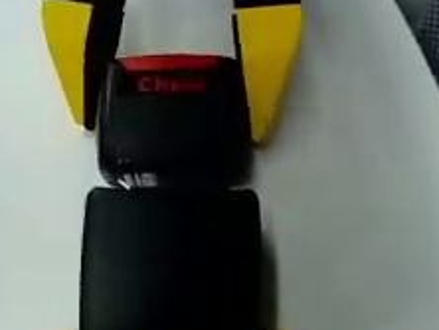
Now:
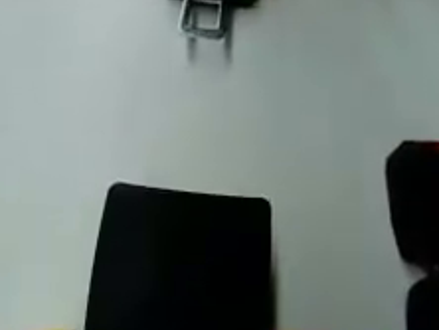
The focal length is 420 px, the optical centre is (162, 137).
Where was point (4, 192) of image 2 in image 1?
out of view
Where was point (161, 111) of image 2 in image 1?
out of view
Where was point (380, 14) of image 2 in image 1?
out of view
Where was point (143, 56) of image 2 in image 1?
out of view
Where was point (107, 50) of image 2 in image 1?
out of view
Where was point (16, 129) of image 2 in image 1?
out of view
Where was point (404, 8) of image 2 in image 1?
out of view
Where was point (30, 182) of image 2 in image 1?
out of view
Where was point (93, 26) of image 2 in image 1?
out of view
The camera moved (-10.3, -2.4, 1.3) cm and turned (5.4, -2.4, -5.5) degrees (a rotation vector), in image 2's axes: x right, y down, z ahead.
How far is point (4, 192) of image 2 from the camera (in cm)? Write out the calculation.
Same point in image 1: out of view, so can't triangulate
Depth by eye ≈ 15.7 cm
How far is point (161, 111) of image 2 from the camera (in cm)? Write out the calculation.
Same point in image 1: out of view, so can't triangulate
Depth by eye ≈ 17.9 cm
